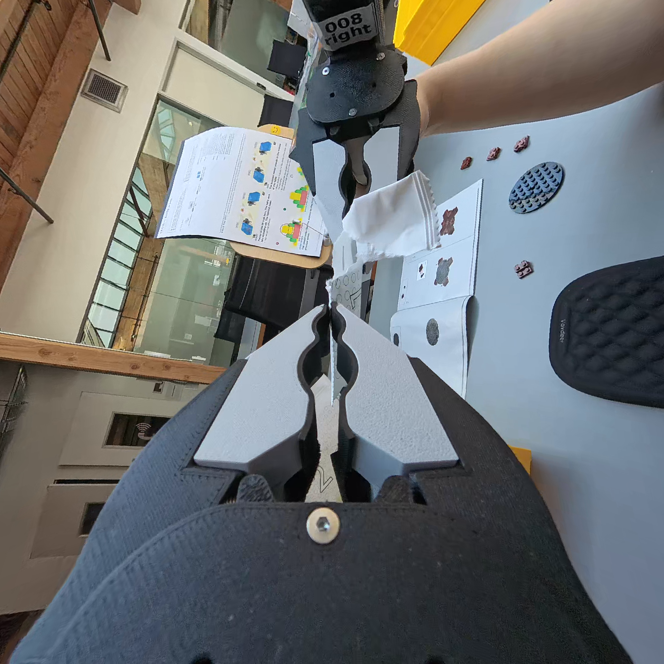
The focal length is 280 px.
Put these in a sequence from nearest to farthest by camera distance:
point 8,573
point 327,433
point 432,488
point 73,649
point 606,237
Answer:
point 73,649
point 432,488
point 606,237
point 327,433
point 8,573

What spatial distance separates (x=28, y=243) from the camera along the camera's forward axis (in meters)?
3.180

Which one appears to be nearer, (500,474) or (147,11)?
(500,474)

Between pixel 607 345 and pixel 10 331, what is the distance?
470.4 cm

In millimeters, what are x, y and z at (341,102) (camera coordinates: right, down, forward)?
(7, -167, 203)

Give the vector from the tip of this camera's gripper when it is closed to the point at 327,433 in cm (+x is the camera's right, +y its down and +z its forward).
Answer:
(-0.7, 18.0, 30.5)

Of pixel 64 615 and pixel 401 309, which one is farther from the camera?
pixel 401 309

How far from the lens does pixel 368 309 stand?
0.700 metres

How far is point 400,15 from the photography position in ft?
2.070

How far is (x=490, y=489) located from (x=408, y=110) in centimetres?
23.2

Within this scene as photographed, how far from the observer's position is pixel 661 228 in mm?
252

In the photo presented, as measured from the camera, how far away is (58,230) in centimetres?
330.2

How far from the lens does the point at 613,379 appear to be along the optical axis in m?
0.246

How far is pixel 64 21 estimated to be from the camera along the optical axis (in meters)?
3.399

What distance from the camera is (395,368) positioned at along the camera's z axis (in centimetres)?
9.2

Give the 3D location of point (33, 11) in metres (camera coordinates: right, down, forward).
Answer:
(-3.143, -3.372, 2.932)

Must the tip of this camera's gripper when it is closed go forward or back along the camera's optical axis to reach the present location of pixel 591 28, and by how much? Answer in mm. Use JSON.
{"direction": "forward", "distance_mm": 78}

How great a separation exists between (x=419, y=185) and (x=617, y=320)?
250 millimetres

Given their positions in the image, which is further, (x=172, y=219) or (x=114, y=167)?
(x=114, y=167)

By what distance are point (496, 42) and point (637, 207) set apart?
0.207 m

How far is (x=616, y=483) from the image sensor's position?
9.61 inches

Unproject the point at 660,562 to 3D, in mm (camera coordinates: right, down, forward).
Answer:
(252, 177, 214)

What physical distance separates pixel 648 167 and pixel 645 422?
0.796ft

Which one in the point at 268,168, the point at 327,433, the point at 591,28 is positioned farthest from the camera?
the point at 268,168

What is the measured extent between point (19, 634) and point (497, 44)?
7506 millimetres

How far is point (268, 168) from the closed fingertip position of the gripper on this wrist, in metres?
0.646

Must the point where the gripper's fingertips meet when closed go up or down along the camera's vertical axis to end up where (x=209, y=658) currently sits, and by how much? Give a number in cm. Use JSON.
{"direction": "down", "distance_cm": 5.8}
